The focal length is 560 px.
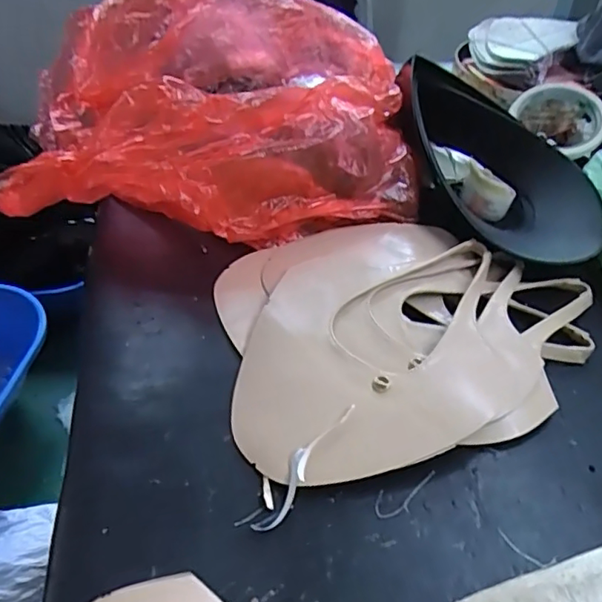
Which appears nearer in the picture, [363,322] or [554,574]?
[554,574]

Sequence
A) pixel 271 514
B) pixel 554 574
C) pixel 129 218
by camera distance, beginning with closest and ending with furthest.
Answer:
pixel 554 574
pixel 271 514
pixel 129 218

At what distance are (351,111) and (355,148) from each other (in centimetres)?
2.9

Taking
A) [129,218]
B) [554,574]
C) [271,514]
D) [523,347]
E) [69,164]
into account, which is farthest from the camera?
[129,218]

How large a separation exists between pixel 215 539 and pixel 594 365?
0.273 metres

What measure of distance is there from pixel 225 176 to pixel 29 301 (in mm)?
850

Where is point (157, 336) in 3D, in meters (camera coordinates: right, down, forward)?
(-0.097, 0.024, 0.390)

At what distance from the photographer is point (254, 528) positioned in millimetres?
296

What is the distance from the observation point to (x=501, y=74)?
57.9 cm

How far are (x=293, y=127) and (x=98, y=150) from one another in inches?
5.94

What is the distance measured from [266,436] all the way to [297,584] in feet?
0.262

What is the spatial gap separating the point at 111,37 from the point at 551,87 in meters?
0.449

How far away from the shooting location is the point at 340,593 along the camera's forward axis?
274 mm

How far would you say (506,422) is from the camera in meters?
0.327

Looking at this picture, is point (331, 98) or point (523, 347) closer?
point (523, 347)

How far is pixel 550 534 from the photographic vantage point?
0.295 metres

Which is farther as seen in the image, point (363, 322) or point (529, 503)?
point (363, 322)

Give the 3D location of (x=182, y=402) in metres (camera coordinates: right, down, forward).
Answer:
(-0.072, 0.062, 0.353)

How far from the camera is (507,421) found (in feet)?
1.072

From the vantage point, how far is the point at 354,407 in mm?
322

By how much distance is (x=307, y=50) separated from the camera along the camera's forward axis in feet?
1.889

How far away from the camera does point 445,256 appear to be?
1.382 ft

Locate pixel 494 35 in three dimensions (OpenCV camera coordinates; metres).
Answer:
(0.227, -0.313, 0.631)
